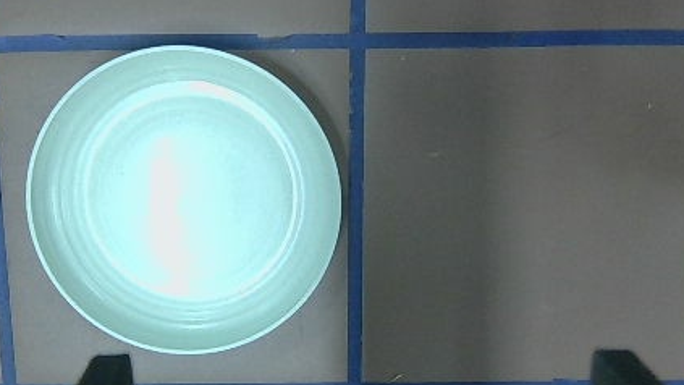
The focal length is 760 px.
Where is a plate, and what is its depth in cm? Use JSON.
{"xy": [186, 196], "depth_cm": 49.5}
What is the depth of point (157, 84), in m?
0.477
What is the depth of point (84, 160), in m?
0.487
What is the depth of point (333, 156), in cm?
47.3
